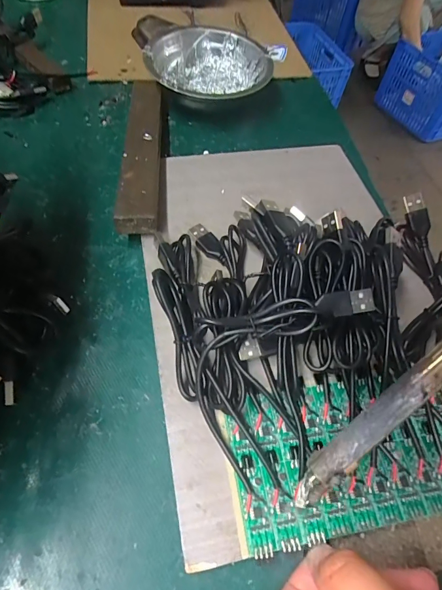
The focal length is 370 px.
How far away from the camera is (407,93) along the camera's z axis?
38.31 inches

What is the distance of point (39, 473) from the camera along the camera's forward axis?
7.64 inches

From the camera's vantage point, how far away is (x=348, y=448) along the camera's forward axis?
0.158 m

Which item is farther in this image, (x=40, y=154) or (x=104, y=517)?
(x=40, y=154)

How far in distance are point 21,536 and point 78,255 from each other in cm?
17.4

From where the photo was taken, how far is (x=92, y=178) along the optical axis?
313 millimetres

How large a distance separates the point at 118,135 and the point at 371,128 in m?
1.091

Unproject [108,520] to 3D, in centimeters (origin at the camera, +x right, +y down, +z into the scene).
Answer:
(-5.7, 11.5, 18.6)

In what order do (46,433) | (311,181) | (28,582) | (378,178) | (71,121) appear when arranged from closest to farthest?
(28,582)
(46,433)
(311,181)
(71,121)
(378,178)

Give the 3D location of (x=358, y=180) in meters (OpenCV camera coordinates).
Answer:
(0.122, -0.102, 0.325)

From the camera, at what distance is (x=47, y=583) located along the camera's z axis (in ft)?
0.558

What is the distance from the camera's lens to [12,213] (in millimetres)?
285

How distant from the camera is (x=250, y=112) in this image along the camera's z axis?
36.4cm

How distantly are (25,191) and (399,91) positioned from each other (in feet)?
3.392

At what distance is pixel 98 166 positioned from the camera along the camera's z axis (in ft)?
1.057

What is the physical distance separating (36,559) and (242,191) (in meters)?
0.274

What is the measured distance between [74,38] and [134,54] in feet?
0.296

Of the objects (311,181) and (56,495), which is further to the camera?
(311,181)

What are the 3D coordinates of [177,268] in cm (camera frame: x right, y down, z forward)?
(-2.9, -1.8, 24.5)

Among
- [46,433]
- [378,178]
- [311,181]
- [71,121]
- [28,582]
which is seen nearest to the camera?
[28,582]

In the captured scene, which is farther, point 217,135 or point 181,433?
point 217,135

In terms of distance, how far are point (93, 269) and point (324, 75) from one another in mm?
1029

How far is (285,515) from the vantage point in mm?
185
